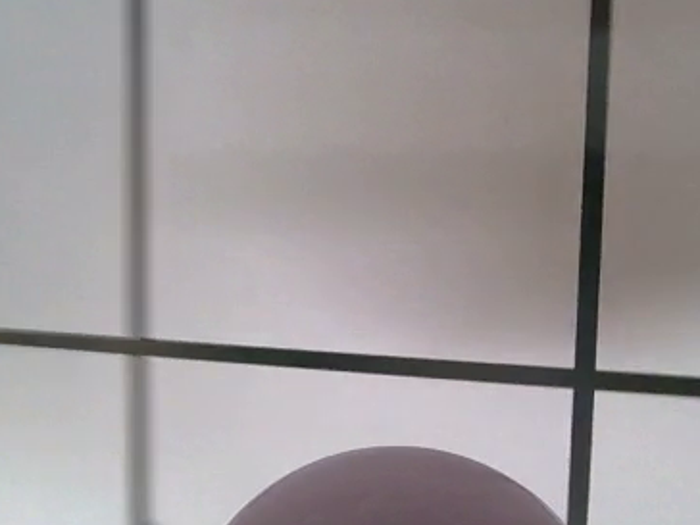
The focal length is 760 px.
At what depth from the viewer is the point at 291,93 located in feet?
0.535

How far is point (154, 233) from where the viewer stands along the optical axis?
17.5cm

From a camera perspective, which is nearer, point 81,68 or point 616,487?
point 616,487

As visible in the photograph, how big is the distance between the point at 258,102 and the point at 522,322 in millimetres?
72

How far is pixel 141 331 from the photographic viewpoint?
0.579 feet

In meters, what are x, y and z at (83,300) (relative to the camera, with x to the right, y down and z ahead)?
(-0.063, 0.009, 0.182)

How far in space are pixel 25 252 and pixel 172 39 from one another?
6.3 cm

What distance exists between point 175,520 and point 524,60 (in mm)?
127

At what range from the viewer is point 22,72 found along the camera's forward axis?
0.185 m

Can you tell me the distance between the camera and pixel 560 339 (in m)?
0.146

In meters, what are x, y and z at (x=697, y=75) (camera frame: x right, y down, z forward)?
(0.063, -0.034, 0.137)

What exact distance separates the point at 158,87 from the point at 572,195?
0.093 metres

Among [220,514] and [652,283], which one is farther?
[220,514]

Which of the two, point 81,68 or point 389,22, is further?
point 81,68

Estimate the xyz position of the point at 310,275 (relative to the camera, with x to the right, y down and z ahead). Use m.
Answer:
(-0.008, 0.003, 0.163)

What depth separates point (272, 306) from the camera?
0.544 feet

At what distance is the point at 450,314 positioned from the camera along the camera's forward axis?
6.02 inches

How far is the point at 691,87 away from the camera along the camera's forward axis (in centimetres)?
13.8

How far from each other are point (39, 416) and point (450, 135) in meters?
0.120

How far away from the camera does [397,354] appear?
0.515 feet

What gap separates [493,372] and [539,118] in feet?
0.165
